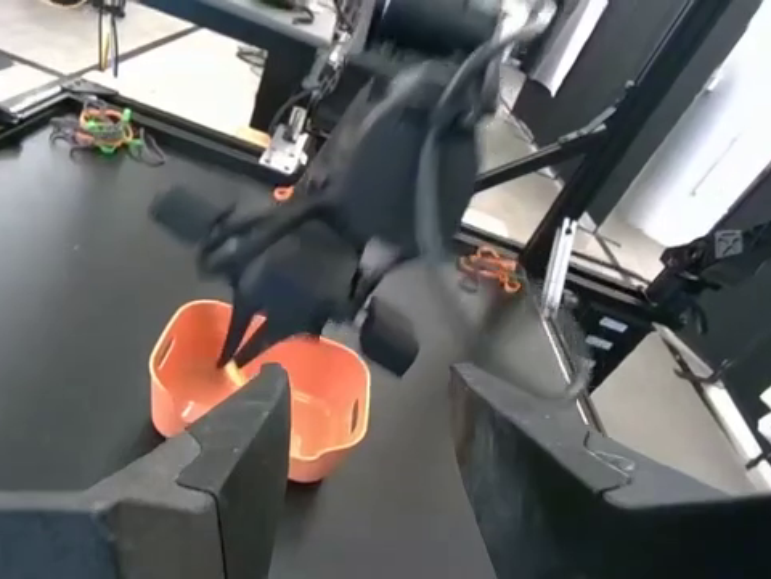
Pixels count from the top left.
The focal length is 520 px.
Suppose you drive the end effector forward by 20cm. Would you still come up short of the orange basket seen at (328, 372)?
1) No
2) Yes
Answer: 2) Yes
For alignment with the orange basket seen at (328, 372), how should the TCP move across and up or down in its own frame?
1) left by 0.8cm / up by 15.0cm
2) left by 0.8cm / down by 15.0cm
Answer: 2) left by 0.8cm / down by 15.0cm
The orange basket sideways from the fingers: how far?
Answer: Left by 0.8cm
